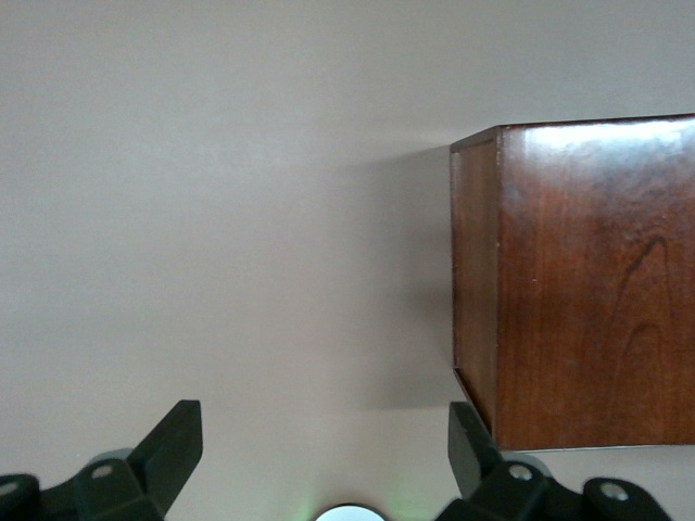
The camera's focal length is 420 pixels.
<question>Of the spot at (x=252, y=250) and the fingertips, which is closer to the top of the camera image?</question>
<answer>the spot at (x=252, y=250)</answer>
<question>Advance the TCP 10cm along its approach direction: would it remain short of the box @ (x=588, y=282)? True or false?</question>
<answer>true</answer>
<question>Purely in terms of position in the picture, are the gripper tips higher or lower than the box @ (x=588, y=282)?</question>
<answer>lower</answer>
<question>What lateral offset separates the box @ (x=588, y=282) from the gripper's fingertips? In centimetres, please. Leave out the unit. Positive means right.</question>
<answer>24.8</answer>
